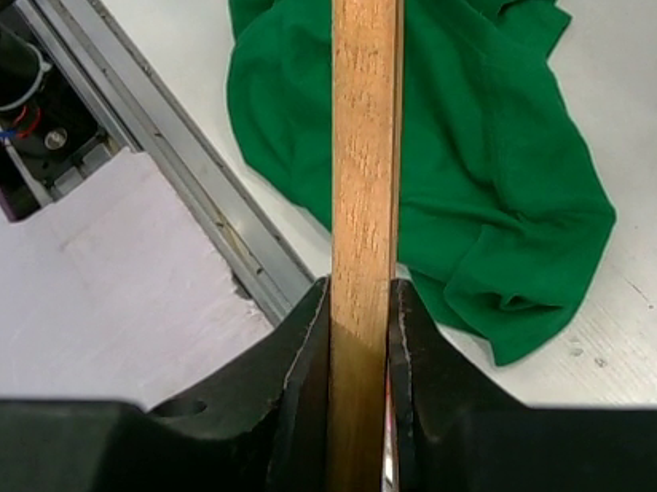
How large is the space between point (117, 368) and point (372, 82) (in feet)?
1.379

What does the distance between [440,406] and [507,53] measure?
359 millimetres

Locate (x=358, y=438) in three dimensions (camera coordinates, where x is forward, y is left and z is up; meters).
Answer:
(0.113, -0.005, -0.034)

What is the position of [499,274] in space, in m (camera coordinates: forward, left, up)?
(0.370, -0.104, -0.017)

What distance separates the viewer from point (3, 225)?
54.2cm

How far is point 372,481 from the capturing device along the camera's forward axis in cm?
11.3

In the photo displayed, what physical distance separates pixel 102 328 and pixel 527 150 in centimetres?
33.4

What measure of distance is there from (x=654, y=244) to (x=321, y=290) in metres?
0.332

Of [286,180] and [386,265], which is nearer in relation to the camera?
[386,265]

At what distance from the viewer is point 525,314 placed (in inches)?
14.88

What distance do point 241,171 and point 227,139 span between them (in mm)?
32

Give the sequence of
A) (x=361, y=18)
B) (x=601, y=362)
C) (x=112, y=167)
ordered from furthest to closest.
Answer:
(x=112, y=167) → (x=601, y=362) → (x=361, y=18)

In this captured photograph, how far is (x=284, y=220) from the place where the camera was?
0.466 meters

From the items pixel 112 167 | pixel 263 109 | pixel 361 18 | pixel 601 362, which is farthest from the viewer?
pixel 112 167

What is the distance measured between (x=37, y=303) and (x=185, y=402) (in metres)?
0.481

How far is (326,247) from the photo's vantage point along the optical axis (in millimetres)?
451

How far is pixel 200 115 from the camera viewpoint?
515 mm

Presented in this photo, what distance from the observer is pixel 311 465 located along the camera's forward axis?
0.095 meters

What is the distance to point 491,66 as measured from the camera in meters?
0.385

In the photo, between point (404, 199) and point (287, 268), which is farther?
point (287, 268)

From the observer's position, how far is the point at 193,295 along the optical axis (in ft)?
1.544

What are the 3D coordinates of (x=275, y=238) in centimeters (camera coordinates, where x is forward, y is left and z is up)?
(47.0, 3.9, 0.6)

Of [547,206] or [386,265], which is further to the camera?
[547,206]
